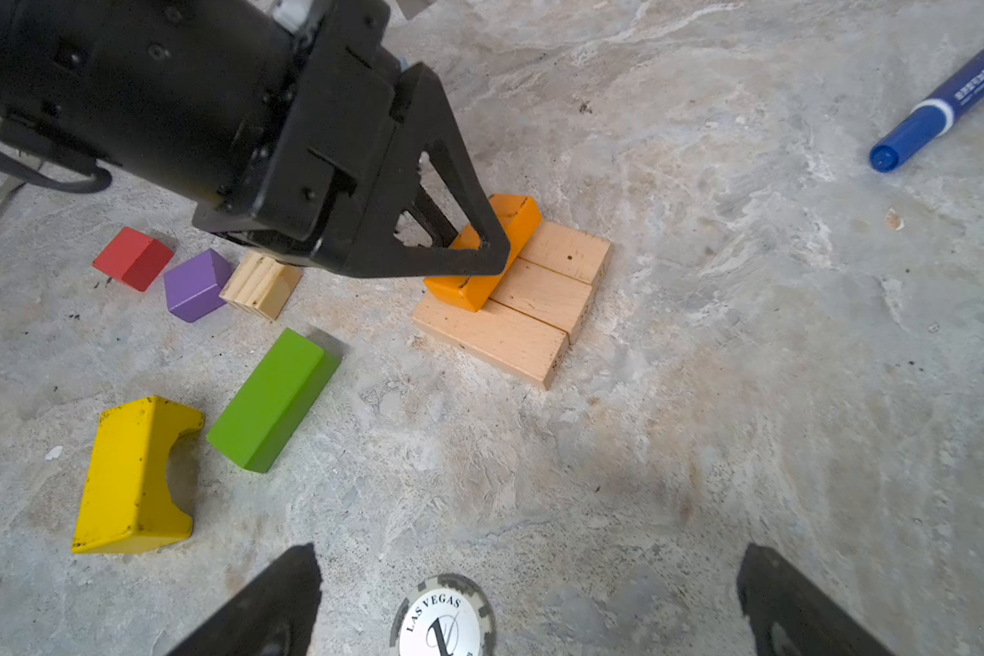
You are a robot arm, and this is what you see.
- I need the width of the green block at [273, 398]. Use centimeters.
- I'd put it at 3.2 cm.
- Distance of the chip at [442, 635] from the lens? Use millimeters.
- It's about 167 mm away.
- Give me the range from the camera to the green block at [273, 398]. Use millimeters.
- About 209 mm.
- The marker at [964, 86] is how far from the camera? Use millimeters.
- The marker at [964, 86] sits about 216 mm away.
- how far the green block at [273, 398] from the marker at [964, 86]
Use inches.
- ~14.4 in
